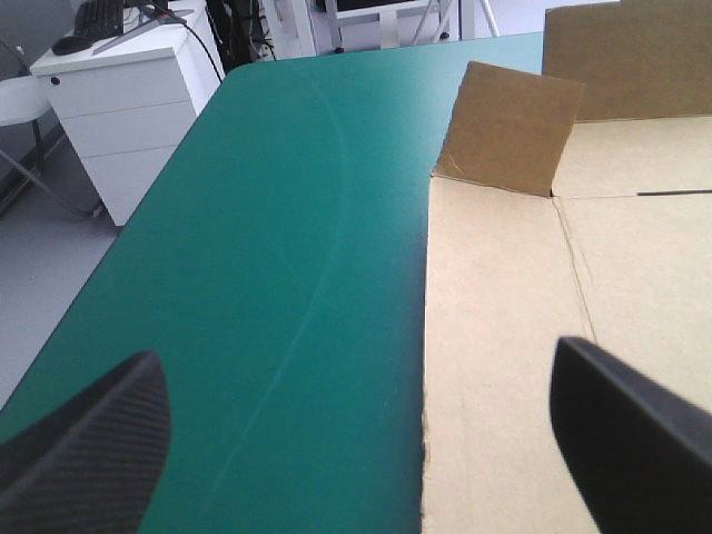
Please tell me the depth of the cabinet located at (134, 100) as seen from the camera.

160 centimetres

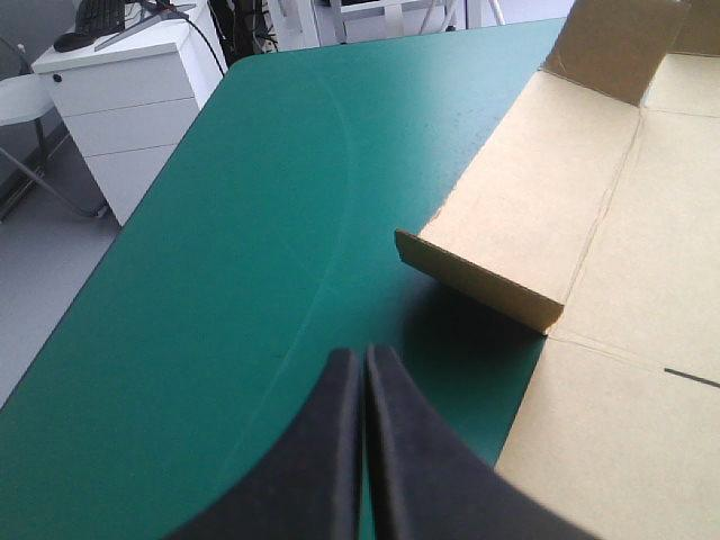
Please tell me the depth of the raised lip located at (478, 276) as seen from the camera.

31 centimetres

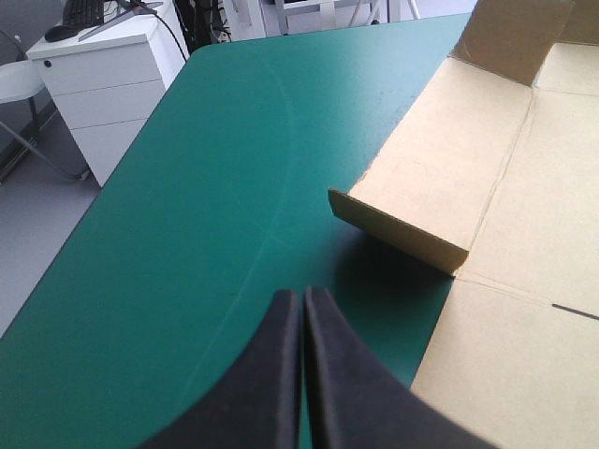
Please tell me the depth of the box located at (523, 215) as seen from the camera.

36 centimetres

